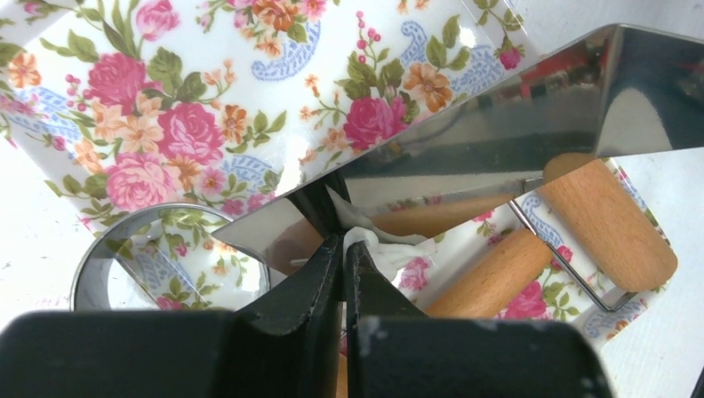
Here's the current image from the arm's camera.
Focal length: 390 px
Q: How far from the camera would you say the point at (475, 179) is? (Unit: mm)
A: 139 mm
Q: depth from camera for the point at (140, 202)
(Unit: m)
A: 0.184 m
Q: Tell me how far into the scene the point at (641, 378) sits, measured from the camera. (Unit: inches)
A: 8.6 in
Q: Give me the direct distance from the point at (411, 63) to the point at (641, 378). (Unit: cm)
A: 22.3 cm
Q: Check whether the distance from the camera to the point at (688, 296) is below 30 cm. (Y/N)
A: Y
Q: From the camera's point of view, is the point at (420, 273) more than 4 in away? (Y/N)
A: Y
